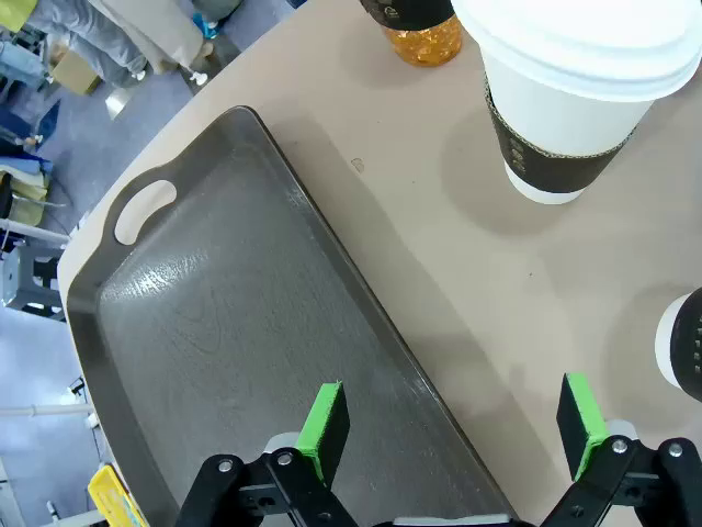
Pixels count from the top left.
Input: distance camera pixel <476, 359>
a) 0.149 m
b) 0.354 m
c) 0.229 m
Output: c
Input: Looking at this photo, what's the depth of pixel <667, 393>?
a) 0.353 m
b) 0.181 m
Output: b
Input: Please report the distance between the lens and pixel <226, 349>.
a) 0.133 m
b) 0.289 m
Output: b
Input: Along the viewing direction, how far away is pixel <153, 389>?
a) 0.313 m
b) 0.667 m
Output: a
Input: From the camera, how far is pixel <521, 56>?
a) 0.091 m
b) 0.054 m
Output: a
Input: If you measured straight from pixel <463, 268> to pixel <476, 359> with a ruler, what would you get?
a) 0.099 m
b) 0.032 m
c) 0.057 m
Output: c
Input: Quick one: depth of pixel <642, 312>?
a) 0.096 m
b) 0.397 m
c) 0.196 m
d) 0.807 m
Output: c
